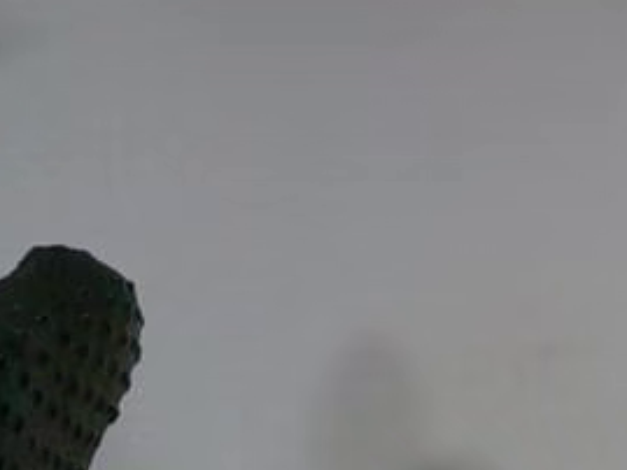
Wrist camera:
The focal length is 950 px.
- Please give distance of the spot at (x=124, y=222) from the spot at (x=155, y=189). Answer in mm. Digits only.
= 16
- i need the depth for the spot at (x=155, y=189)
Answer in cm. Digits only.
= 27.6
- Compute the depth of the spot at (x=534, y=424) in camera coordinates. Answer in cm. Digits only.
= 18.8
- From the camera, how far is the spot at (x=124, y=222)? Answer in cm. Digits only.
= 26.5
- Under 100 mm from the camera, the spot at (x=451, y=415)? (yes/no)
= no
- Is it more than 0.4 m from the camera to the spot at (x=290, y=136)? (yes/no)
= no
